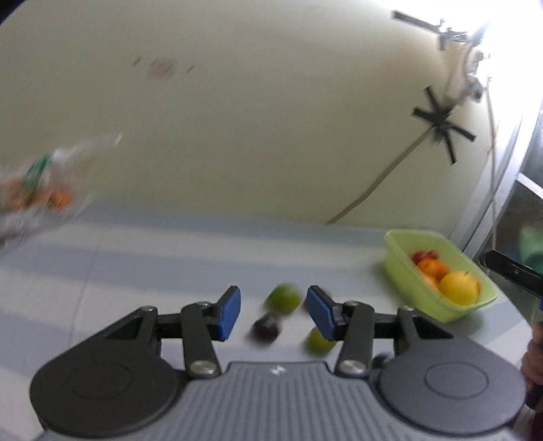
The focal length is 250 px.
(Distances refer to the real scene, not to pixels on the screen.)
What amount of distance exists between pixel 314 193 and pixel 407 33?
342 mm

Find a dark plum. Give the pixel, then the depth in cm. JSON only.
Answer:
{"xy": [267, 328], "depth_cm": 20.8}

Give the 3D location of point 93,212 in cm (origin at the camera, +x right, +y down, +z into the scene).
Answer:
(-28.2, -3.0, 31.3)

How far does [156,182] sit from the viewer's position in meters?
0.342

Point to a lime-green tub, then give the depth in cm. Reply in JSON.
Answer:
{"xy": [400, 261], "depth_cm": 30.6}

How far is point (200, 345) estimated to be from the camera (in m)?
0.070

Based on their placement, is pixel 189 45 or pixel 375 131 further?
pixel 375 131

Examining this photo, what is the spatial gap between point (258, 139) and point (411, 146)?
29.1 centimetres

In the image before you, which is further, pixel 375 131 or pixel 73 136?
pixel 375 131

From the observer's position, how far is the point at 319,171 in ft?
1.327

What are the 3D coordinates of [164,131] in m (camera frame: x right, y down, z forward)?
(-0.156, -0.140, 0.305)

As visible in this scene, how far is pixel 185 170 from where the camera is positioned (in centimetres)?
34.6

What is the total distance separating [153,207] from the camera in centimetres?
36.2

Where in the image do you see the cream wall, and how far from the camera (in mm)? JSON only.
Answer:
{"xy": [255, 119], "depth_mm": 330}

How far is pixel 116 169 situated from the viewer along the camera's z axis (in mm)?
311

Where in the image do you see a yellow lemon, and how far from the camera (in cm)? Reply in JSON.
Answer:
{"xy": [460, 287], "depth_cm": 26.9}

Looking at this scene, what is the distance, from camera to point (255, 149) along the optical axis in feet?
1.168

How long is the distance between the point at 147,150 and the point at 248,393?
35.2cm

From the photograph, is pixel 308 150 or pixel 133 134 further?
pixel 308 150

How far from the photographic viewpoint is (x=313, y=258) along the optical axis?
354 millimetres

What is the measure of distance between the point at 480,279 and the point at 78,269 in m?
0.561
